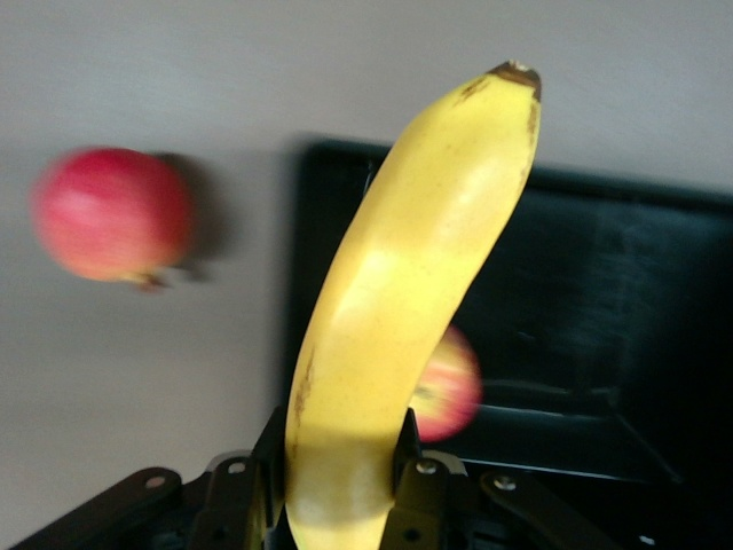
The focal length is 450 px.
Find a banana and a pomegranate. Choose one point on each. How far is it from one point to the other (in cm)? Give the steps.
Banana: pixel (439, 203), depth ~ 11.1 cm
Pomegranate: pixel (110, 206), depth ~ 22.9 cm
Offset across the image ~ 15.3 cm
Depth offset = 22.9 - 11.1 = 11.8 cm
Distance = sqrt(offset across the image**2 + depth offset**2) = sqrt(15.3**2 + 11.8**2) = 19.3 cm
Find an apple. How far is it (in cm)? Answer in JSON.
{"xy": [449, 392], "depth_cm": 25.4}
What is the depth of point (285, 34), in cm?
26.3
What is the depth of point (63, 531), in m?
0.091
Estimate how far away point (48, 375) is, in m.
0.342
